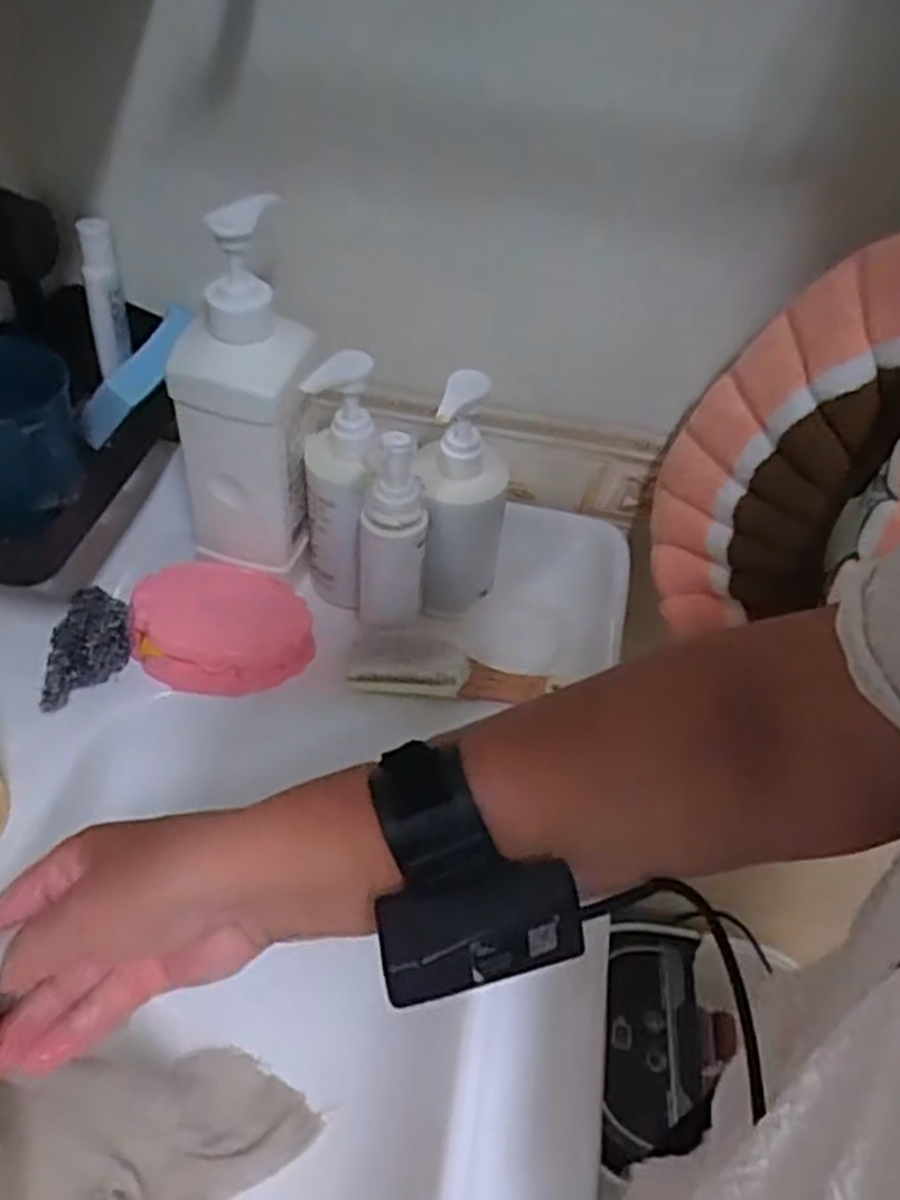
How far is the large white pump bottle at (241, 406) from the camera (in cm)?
57.1
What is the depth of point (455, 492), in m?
0.579
